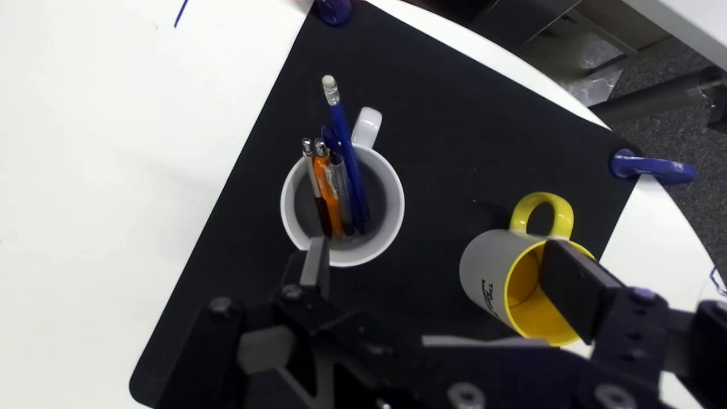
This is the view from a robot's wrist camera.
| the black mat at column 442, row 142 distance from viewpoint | 382 mm |
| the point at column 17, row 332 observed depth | 349 mm |
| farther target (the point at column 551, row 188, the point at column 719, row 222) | The point at column 719, row 222 |
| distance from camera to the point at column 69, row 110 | 350 mm |
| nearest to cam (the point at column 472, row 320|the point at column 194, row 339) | The point at column 194, row 339 |
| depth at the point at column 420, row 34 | 378 mm |
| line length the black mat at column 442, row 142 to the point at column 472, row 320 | 179 mm |
